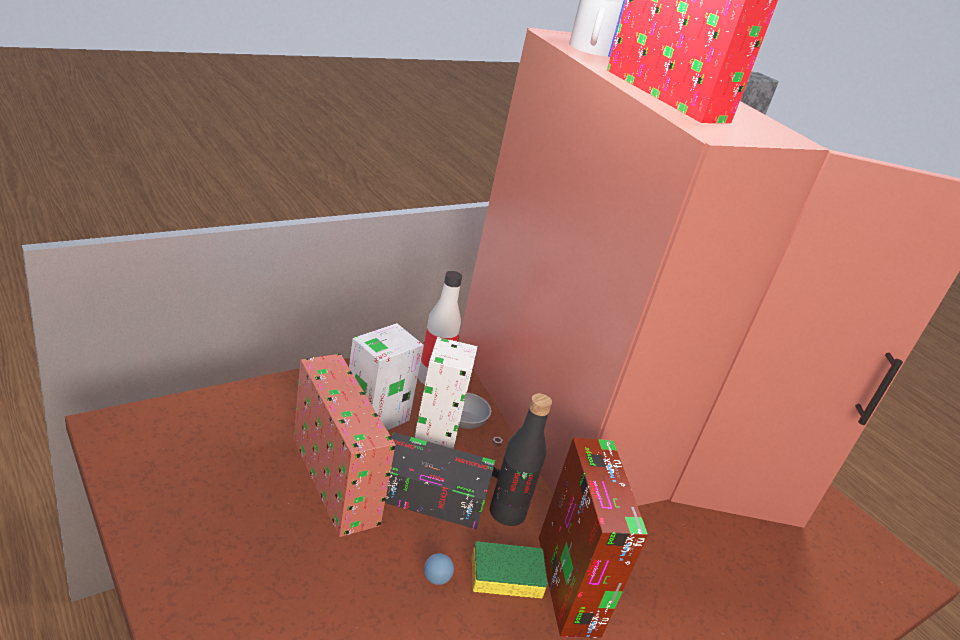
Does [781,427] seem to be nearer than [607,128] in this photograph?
No

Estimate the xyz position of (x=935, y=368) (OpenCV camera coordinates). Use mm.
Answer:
(2012, 214, 3412)

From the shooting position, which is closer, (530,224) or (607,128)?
(607,128)

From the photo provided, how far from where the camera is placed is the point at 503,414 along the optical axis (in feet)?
4.706

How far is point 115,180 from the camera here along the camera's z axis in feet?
11.097

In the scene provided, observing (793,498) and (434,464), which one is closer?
(434,464)

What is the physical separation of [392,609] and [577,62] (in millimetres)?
821

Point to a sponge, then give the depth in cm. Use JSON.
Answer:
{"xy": [508, 570], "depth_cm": 109.8}

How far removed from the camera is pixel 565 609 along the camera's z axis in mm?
1048

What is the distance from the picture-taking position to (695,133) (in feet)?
3.092

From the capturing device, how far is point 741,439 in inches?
49.01

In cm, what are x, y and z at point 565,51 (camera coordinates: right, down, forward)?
(13.1, -41.0, 118.0)

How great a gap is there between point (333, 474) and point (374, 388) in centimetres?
18.2

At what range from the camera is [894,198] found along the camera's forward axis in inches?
40.02

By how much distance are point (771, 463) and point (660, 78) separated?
64.9cm

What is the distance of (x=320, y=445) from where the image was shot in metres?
1.153

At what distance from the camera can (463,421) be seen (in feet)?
4.432

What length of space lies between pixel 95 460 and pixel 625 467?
2.659 ft
